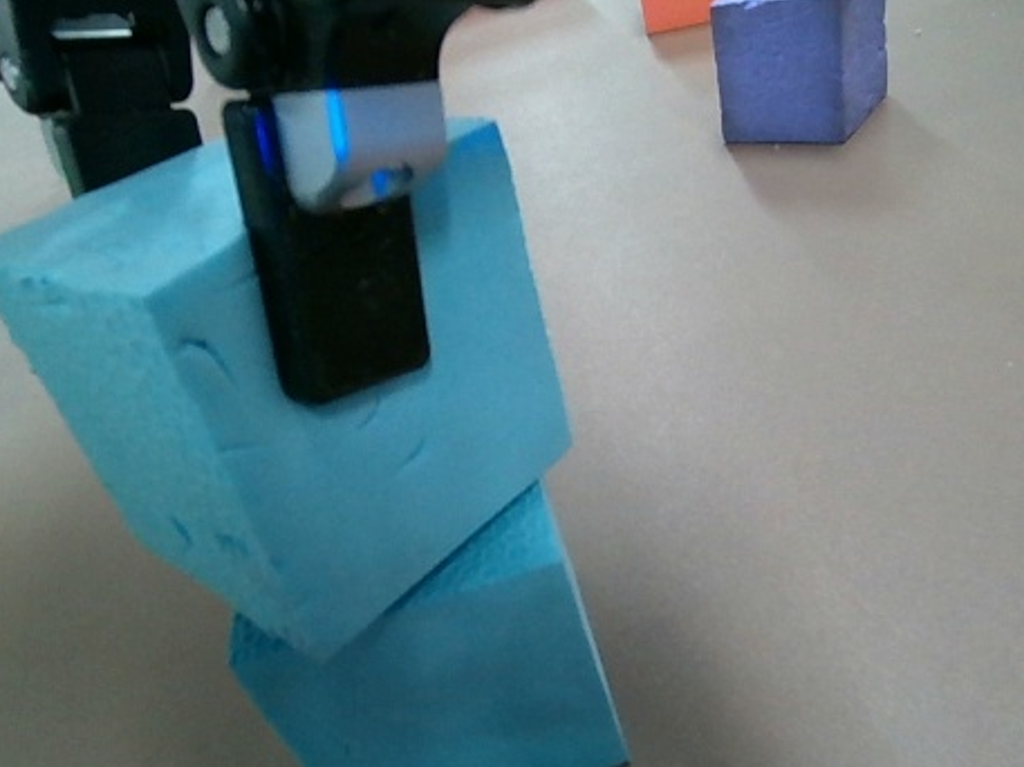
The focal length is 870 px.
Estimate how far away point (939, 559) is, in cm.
20.7
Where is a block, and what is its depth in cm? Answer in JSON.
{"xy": [798, 30], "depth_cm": 36.2}
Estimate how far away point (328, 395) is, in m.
0.122
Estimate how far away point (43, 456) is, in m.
0.344
